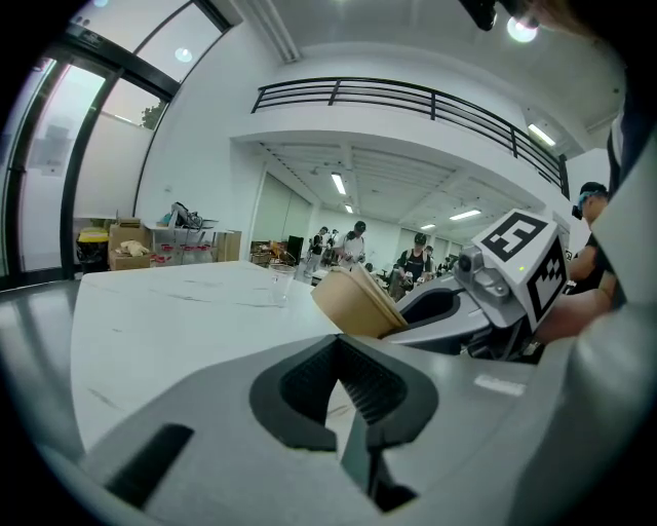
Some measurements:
**Question:** Which object has the greater depth, the container seen at (355, 302) or the point at (264, 278)?
**Answer:** the point at (264, 278)

**Question:** Work out how far the point at (408, 164) is from the camera's viewpoint.
**Answer:** approx. 8.0 feet

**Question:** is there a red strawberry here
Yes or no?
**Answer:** no

